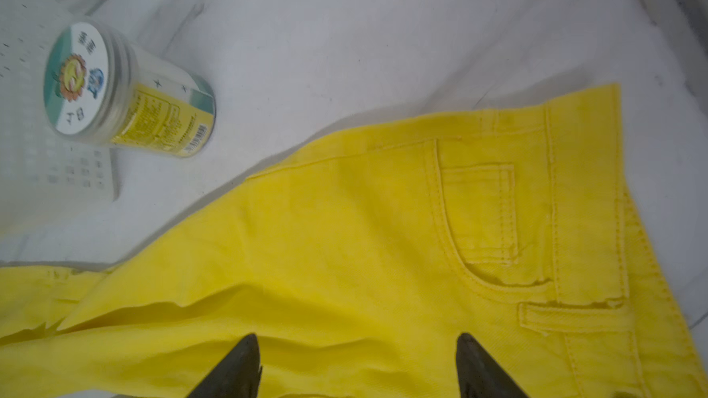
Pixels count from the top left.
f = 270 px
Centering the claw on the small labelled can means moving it 162 mm left and 61 mm up.
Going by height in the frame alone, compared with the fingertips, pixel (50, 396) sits lower.
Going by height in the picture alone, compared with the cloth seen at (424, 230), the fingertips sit lower.
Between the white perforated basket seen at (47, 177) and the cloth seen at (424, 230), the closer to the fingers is the cloth.
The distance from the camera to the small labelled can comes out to 184 mm.
